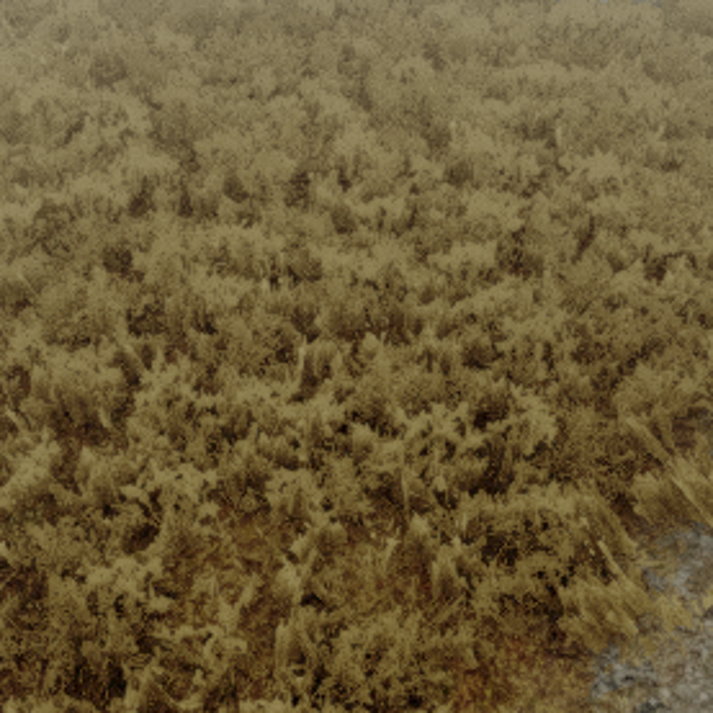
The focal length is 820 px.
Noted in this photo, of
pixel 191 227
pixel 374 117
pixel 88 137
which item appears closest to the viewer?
pixel 191 227

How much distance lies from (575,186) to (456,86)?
2.15m

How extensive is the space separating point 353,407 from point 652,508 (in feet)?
6.82

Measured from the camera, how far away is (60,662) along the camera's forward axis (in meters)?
4.64

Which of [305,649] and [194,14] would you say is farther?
[194,14]

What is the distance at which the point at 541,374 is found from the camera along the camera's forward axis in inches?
239

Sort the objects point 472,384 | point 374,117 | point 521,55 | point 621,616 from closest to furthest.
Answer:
point 621,616 < point 472,384 < point 374,117 < point 521,55

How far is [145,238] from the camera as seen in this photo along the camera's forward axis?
281 inches

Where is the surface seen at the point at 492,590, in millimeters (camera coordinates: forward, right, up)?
(5065, 801, -1325)

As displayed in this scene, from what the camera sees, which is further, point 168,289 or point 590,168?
point 590,168

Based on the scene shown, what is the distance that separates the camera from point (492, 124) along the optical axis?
337 inches

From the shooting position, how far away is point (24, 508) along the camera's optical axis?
18.5ft

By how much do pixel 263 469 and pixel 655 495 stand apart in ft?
8.41

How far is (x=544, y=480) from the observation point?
19.0ft

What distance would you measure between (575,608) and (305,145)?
16.6ft

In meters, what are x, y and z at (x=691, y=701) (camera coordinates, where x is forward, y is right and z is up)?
(4.49, 1.71, -1.71)

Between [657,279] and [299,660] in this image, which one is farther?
[657,279]

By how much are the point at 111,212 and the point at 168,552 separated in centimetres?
326

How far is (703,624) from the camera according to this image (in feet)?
15.8

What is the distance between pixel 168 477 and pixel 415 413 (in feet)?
5.95

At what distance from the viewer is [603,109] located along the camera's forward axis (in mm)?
8318

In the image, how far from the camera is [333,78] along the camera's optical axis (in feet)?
31.6

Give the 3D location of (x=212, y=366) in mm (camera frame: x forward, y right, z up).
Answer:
(6581, -1131, -41)
